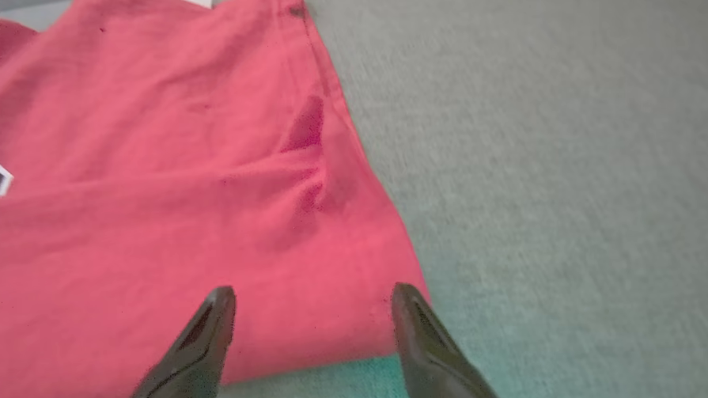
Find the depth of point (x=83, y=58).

About 0.215 m from the camera.

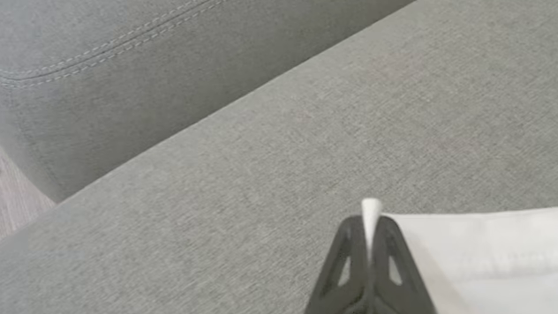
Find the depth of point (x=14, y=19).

About 0.345 m from the camera.

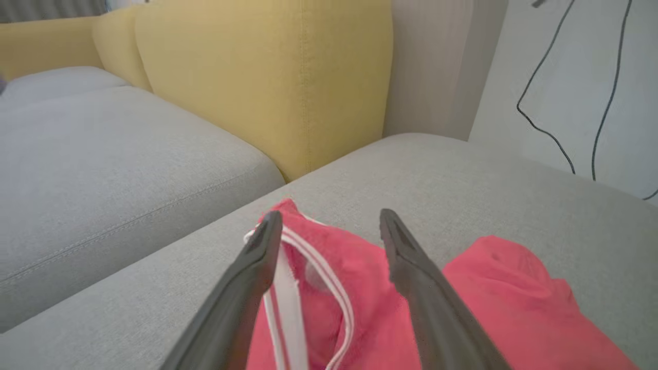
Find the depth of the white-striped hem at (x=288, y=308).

About 0.140 m from the camera.

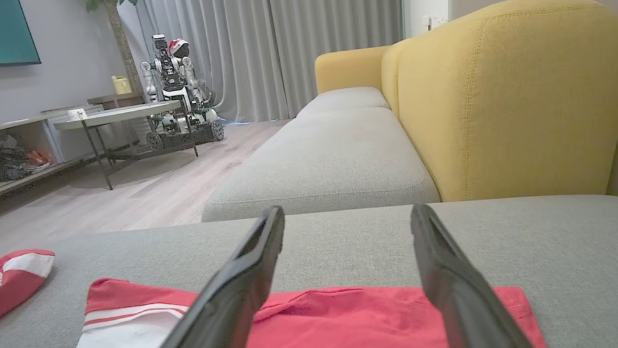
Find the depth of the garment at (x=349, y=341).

About 0.220 m from the camera.

